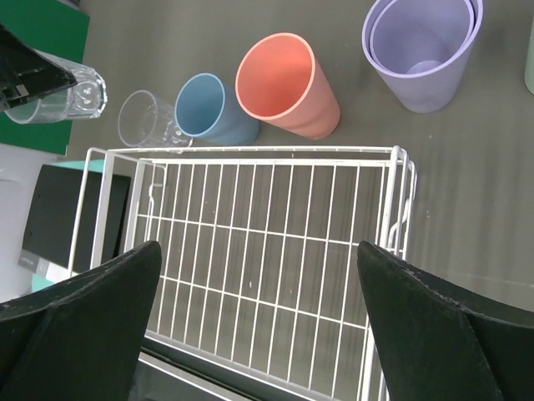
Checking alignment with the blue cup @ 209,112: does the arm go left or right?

left

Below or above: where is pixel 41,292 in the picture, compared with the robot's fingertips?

below

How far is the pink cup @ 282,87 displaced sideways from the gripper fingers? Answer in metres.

0.023 metres right

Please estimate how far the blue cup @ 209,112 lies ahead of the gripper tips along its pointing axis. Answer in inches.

about 11.8 inches

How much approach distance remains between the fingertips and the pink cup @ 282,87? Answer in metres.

about 0.274 metres

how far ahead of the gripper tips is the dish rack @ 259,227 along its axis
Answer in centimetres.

about 18.5 centimetres

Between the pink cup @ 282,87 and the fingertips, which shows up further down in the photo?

the fingertips

